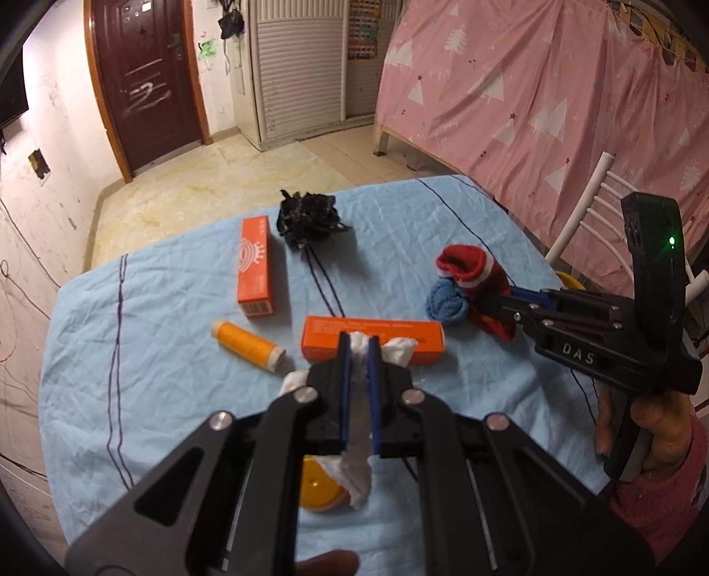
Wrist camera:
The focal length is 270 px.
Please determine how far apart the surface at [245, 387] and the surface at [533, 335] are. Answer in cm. 19.2
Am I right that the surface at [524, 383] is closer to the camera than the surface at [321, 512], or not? no
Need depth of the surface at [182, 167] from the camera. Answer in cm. 175.7
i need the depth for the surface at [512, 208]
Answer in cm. 118.6
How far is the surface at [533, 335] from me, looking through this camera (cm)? 14.3
